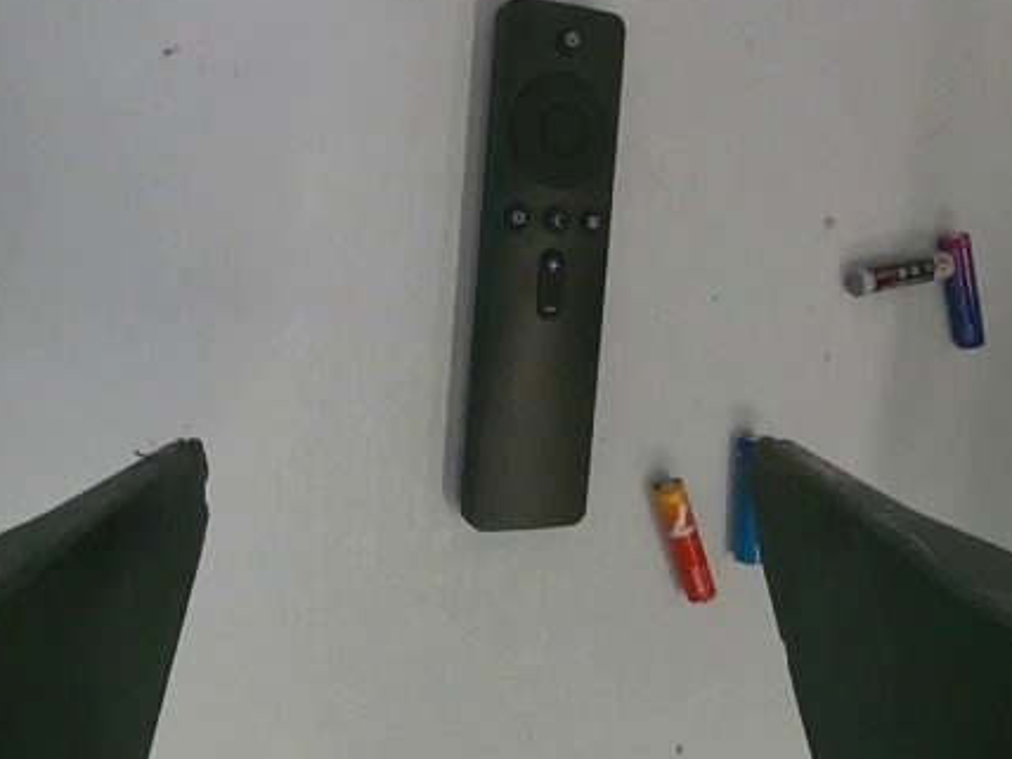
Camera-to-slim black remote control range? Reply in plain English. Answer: Along the camera's viewing axis, the slim black remote control is 25.4 cm out.
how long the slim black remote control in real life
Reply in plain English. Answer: The longest visible dimension of the slim black remote control is 14.8 cm.
